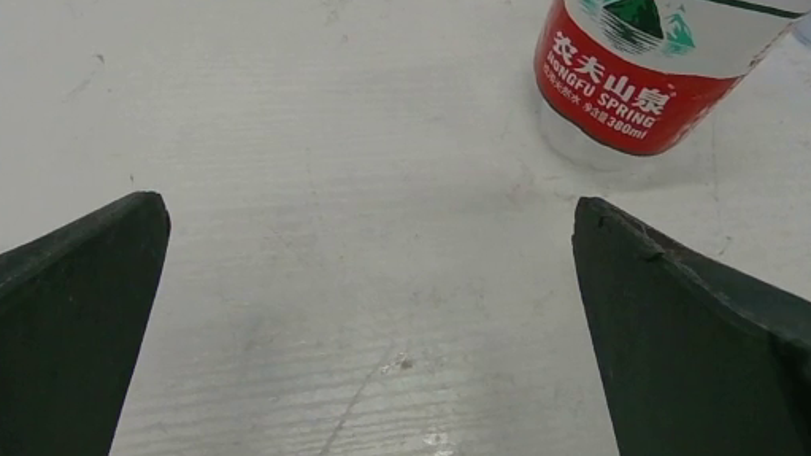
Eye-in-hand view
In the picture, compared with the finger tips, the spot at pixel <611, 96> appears higher.
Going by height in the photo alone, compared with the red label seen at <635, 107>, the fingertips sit lower.
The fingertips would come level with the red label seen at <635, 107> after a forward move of 2 inches.
